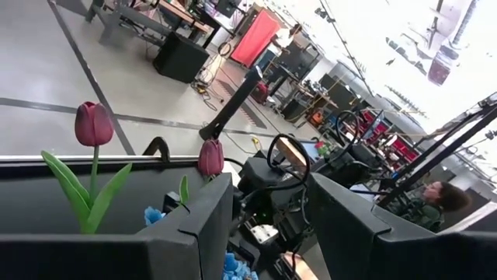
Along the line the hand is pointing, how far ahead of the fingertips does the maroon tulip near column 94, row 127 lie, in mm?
156 millimetres or so.

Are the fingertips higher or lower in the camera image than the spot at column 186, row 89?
The fingertips are lower in the camera image.

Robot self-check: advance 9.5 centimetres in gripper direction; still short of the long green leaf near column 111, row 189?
Yes.

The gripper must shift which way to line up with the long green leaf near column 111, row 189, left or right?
Left, no doubt.

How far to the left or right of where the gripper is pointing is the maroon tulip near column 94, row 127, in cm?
Should be 17.5 centimetres to the left.

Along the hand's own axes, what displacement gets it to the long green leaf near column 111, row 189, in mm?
It's 175 millimetres to the left, 98 millimetres down and 162 millimetres forward in the gripper's frame.

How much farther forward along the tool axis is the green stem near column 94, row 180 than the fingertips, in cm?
Something like 16.6 centimetres.

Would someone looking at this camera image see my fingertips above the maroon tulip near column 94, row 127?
No.

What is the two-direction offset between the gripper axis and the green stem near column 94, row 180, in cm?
To center the green stem near column 94, row 180 on the tool axis, the gripper moves 19.6 centimetres to the left and 8.9 centimetres down.

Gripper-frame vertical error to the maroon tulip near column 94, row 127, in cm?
The TCP, moving up or down in the gripper's own frame to center on the maroon tulip near column 94, row 127, needs to go 2.1 centimetres down.

